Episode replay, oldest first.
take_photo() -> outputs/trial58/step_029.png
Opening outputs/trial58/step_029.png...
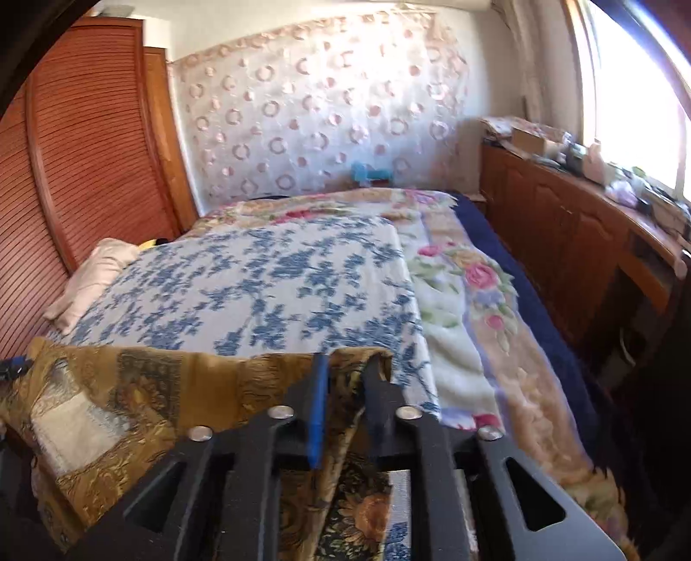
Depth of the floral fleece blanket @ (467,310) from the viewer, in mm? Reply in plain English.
It's 612 mm away.
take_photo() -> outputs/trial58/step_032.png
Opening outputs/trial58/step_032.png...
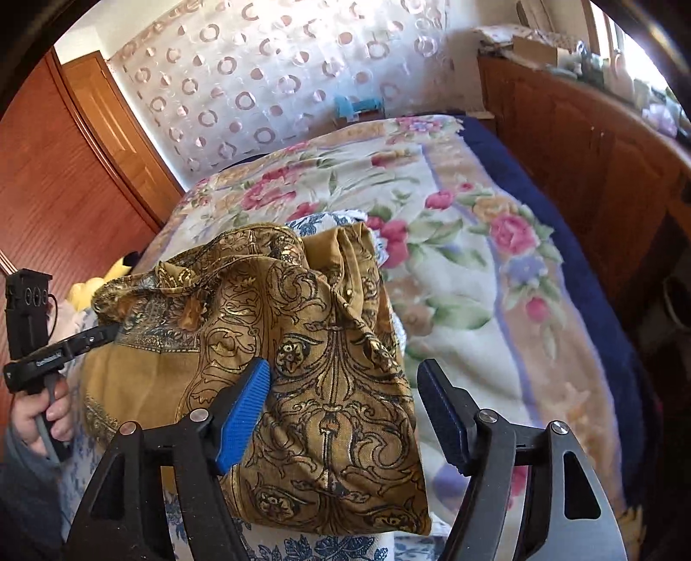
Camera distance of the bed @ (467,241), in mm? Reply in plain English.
About 520 mm.
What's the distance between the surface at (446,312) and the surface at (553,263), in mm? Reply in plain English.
approx 271 mm
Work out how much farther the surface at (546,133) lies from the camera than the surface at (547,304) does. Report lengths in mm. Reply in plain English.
Around 413 mm, I think.
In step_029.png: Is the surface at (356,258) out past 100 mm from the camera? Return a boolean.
True
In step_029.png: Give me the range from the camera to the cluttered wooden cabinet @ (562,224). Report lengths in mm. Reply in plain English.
Roughly 921 mm from the viewpoint.
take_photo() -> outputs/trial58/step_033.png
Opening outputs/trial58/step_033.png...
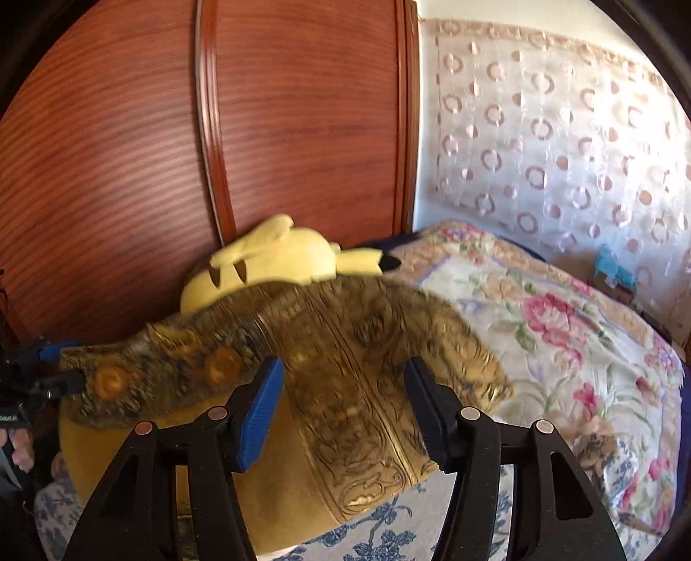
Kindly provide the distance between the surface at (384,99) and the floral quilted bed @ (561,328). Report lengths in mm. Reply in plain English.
~908 mm
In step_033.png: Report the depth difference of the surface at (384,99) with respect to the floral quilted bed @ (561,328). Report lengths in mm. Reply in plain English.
Close to 98 mm.
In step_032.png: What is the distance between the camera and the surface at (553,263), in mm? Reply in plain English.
428 mm.
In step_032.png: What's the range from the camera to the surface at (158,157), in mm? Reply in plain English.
It's roughly 1509 mm from the lens.
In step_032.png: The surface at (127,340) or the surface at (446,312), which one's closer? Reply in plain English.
The nearer one is the surface at (127,340).
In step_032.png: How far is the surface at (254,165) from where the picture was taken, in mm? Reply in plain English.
Depth: 1097 mm.
